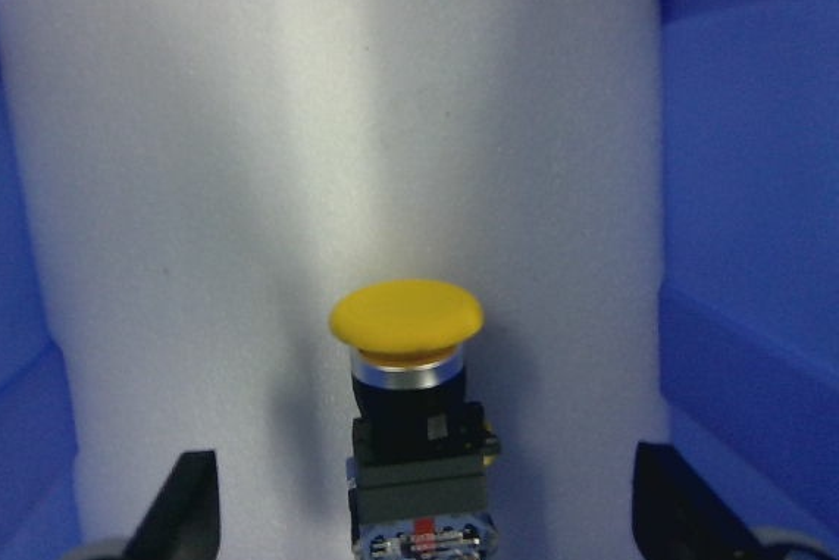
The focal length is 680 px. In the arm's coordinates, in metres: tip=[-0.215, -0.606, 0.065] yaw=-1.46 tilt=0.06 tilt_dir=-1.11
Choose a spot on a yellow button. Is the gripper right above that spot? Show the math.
Yellow button: pixel (403, 319)
Where the gripper would land: (418, 451)
Error right in the picture ≈ -0.003 m
Error up in the picture ≈ 0.031 m
Picture right, in the arm's axes = (cos(yaw), sin(yaw)) = (cos(-1.46), sin(-1.46)) = (0.111, -0.994)
Picture up, in the arm's axes = (-sin(yaw), cos(yaw)) = (0.994, 0.111)
Move = error right · picture right + error up · picture up = -0.003 · (0.111, -0.994) + 0.031 · (0.994, 0.111) = (0.030, 0.006) m
New position = tip + move = (-0.215, -0.606) + (0.030, 0.006) = (-0.185, -0.600) m
Length of the move = √(0.030² + 0.006²) = 0.031 m
Lined up (within 0.02 m)? 0.031 ≥ 0.02, so no
